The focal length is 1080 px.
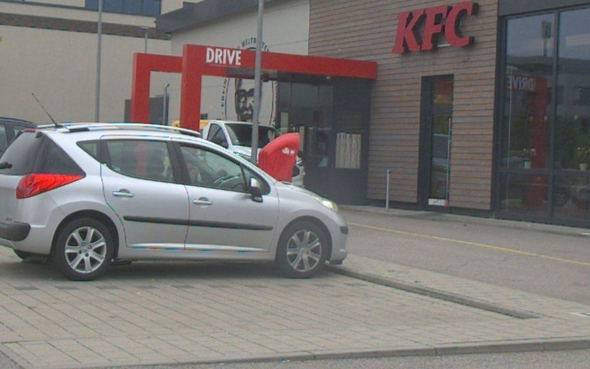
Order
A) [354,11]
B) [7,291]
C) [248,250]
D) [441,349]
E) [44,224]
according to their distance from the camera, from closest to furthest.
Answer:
[441,349] → [7,291] → [44,224] → [248,250] → [354,11]

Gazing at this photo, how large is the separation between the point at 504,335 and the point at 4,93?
41.1m

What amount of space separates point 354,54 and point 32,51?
2326 cm

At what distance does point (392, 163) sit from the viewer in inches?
1044

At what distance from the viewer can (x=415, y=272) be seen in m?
12.3

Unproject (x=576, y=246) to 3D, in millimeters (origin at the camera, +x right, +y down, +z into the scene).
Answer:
(4316, 895, 17218)

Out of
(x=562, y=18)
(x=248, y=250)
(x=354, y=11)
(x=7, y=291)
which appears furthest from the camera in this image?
(x=354, y=11)

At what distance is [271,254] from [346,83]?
15.6 metres

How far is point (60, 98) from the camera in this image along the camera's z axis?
47901mm

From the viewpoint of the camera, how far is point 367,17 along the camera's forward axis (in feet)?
90.7

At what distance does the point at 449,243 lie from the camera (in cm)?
1679

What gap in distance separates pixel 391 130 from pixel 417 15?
281cm

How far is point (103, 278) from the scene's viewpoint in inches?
423

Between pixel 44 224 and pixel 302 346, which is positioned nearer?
pixel 302 346

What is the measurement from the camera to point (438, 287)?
438 inches

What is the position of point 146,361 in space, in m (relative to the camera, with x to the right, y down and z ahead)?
(-0.94, 1.07, 6.85)

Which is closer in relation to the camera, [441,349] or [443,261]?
[441,349]

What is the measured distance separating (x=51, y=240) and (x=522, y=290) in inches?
187

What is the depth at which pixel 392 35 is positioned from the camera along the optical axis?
2662 cm

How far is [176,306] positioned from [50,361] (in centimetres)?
275

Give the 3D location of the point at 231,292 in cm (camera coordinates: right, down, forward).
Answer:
(-62, 99, 1052)

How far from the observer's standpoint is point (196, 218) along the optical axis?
11.1 metres

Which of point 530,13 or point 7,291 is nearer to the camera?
point 7,291
